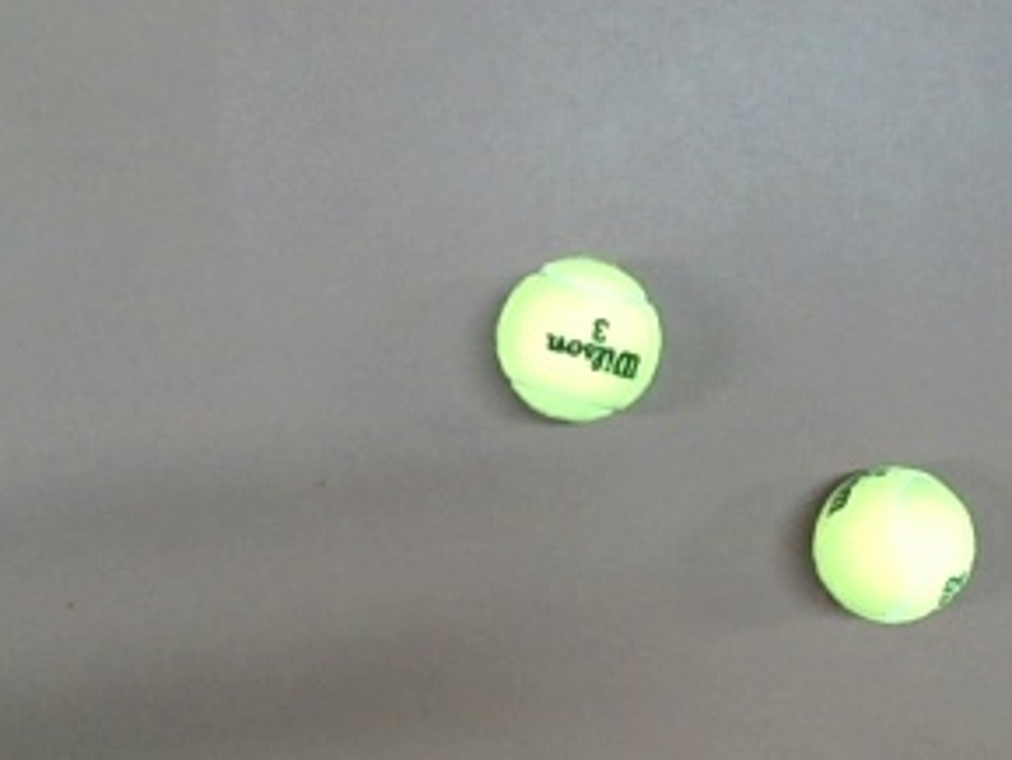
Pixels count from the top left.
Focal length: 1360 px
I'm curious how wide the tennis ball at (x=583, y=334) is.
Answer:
6.5 centimetres.
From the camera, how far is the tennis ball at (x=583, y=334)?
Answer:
54.9 centimetres.
